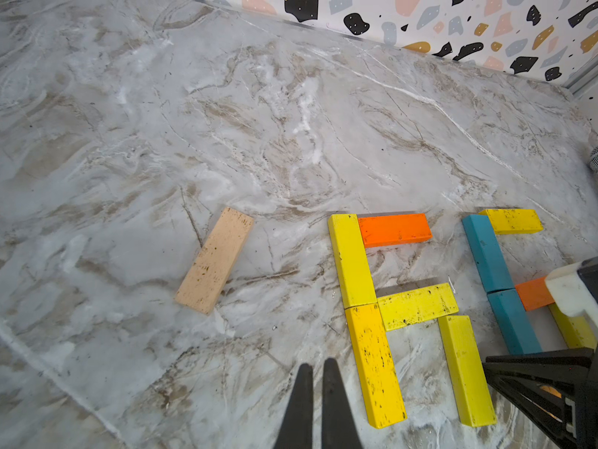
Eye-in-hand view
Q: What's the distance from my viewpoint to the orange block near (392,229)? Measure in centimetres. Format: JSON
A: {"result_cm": 27.4}
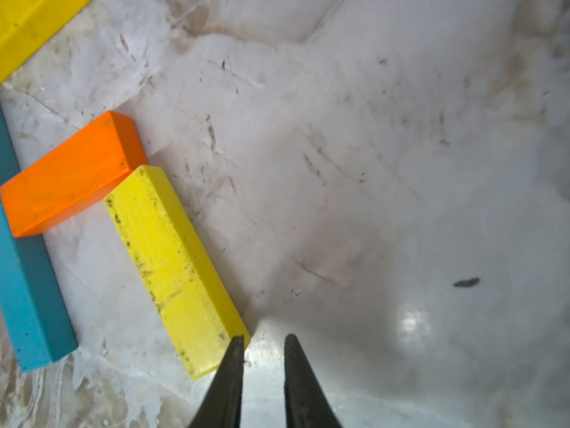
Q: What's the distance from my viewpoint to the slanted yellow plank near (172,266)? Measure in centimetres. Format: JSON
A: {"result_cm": 10.1}
